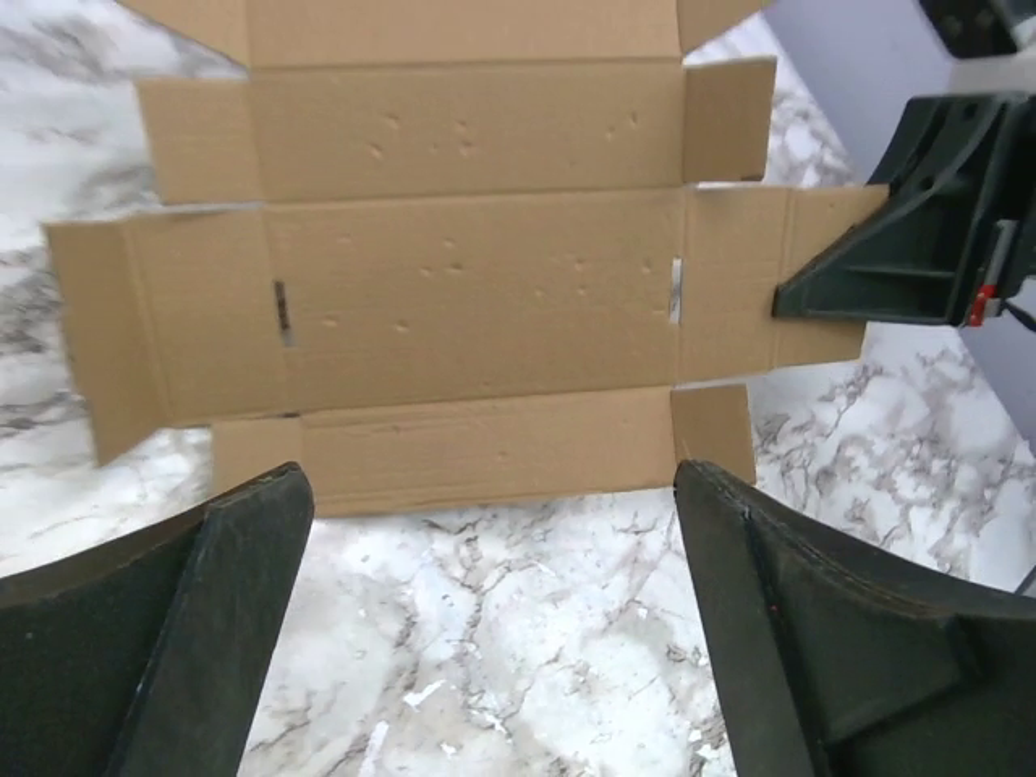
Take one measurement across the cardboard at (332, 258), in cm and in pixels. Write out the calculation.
Actual size ≈ 30.9 cm
Opposite edges: (54, 258), (808, 258)
Size in the image = 808 - 54 = 754 px
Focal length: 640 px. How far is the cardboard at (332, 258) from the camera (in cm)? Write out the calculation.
Depth = focal length × actual size / size in the image = 640 × 30.9 / 754 = 26.2 cm
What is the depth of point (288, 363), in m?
0.278
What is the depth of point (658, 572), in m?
0.360
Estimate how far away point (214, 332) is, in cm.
26.8
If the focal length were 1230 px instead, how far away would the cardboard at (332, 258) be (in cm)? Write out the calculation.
Depth = focal length × actual size / size in the image = 1230 × 30.9 / 754 = 50.4 cm
